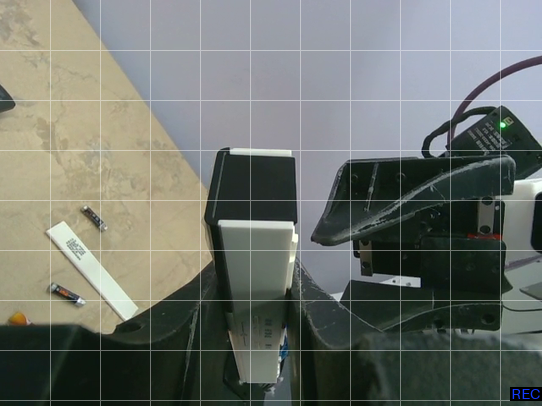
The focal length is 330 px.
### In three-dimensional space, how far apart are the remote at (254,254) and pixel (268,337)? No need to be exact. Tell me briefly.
That's roughly 6 centimeters.

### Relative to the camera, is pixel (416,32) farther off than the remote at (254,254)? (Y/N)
Y.

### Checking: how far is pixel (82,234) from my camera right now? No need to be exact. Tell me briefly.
It's roughly 43 centimeters from the lens.

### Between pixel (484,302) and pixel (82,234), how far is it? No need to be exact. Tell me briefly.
roughly 45 centimeters

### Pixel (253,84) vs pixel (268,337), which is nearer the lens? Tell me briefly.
Pretty sure it's pixel (268,337).

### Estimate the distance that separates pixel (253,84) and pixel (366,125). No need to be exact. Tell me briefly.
Around 26 centimeters, point to point.

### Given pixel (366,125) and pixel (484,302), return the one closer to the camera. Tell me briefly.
Pixel (484,302), by the look of it.

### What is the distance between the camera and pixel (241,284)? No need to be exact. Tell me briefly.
Depth: 10 centimeters.

